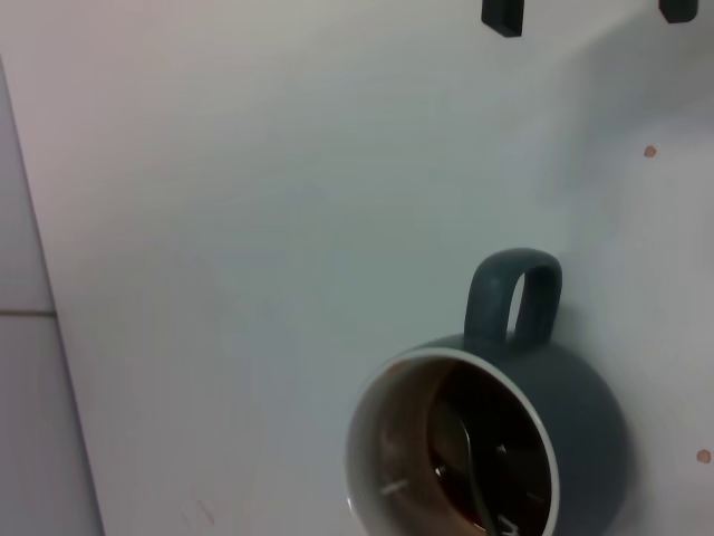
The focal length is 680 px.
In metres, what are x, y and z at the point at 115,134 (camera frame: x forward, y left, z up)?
(0.472, 0.161, 0.094)

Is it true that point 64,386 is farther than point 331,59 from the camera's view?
Yes

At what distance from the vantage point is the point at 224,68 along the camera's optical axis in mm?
419

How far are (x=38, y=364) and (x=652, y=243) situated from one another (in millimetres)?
391

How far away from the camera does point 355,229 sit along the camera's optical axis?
1.170ft

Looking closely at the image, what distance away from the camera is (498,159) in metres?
0.315

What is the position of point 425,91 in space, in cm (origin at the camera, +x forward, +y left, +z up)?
(34.0, -3.8, 9.0)

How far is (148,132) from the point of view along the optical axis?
453 mm

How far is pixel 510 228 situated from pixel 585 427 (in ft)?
0.345

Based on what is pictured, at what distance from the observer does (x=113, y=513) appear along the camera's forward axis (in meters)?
0.441

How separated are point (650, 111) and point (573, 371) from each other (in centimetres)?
11.2

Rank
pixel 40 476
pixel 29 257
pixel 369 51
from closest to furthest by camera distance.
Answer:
pixel 369 51
pixel 40 476
pixel 29 257

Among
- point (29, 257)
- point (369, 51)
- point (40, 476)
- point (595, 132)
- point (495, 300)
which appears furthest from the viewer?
point (29, 257)

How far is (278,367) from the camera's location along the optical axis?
1.240 feet

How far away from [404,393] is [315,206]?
0.141 m

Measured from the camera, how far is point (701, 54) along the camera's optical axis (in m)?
0.272

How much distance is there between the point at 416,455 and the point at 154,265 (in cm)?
23.2

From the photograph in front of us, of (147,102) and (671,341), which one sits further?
(147,102)

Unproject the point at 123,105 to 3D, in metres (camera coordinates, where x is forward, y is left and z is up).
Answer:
(0.470, 0.155, 0.113)

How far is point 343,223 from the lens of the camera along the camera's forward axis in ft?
1.186

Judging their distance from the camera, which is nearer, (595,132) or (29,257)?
(595,132)

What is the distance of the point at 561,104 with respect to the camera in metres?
0.301

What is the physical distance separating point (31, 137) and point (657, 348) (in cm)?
46.5
